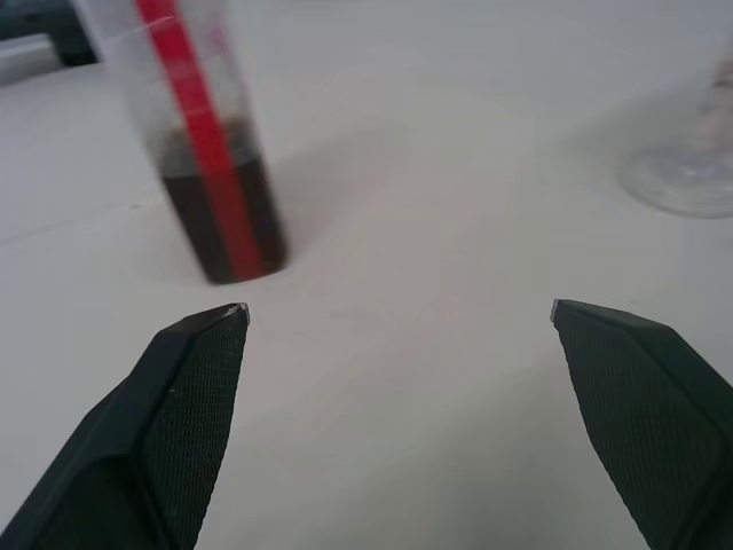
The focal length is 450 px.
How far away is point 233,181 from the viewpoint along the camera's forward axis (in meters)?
0.18

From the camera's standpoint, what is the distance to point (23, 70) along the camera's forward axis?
0.43m

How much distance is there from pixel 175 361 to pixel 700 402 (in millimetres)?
75

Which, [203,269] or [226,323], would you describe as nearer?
[226,323]

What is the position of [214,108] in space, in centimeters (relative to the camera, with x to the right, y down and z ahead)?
(-5.5, -5.9, 16.0)

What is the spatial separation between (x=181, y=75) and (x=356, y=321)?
0.11 m

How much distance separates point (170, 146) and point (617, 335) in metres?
0.15

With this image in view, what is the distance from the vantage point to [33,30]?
1.335 ft

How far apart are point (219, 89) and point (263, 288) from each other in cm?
8.4

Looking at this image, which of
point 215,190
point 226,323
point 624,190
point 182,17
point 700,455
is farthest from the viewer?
point 624,190

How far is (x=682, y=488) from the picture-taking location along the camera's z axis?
0.06 m

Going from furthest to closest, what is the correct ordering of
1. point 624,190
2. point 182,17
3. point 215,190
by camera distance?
point 624,190
point 215,190
point 182,17

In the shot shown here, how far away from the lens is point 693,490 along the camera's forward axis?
0.06 m

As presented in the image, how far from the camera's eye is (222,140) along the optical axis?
16.9 cm

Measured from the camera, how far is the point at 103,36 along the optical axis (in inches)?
5.41

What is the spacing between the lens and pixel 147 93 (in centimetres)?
14.9

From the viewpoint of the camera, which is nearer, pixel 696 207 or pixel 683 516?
pixel 683 516

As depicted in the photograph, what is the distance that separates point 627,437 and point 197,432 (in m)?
0.07

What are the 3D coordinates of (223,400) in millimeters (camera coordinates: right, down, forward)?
(-28, 24, 86)

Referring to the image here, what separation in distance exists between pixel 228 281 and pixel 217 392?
0.13 meters

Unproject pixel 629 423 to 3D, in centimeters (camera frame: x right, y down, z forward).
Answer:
(4.3, 2.5, 7.4)

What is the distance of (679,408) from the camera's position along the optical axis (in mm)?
63

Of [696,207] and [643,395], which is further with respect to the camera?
[696,207]
